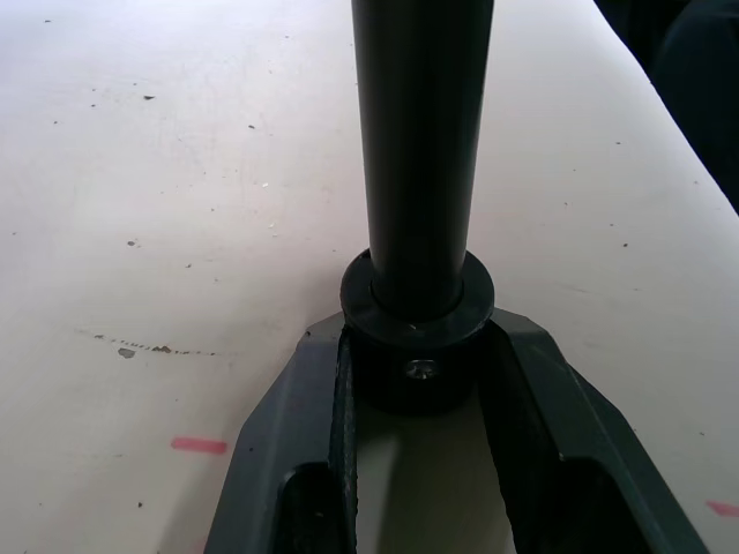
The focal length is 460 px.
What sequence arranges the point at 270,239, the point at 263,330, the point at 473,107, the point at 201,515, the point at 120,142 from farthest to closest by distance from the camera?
1. the point at 120,142
2. the point at 270,239
3. the point at 263,330
4. the point at 201,515
5. the point at 473,107

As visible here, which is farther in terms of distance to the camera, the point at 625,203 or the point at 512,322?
the point at 625,203

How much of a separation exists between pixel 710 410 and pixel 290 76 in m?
0.20

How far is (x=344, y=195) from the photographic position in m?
0.14

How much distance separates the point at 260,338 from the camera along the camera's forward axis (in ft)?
0.35

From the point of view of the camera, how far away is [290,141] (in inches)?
6.59

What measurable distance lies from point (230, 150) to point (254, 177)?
2.1 cm

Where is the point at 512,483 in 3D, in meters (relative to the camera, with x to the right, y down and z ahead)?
(0.023, 0.033, 0.070)

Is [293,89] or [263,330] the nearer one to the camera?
[263,330]

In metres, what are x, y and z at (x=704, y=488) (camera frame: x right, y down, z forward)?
(0.064, 0.040, 0.084)

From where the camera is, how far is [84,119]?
0.603 feet

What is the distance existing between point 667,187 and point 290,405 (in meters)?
0.14

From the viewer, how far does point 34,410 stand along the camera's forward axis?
96 mm

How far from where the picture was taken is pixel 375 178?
6.6 centimetres

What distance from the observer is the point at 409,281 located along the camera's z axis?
7.5 centimetres

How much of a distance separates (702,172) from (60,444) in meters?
0.20

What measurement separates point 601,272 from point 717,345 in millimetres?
31

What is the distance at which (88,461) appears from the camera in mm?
88

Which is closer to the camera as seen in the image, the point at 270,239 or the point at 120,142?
the point at 270,239

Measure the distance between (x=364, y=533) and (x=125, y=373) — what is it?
0.209 feet

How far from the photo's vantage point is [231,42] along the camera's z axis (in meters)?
0.24

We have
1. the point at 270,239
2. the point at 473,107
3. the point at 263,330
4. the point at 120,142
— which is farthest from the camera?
the point at 120,142

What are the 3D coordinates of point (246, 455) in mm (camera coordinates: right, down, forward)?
(-16, 24, 60)
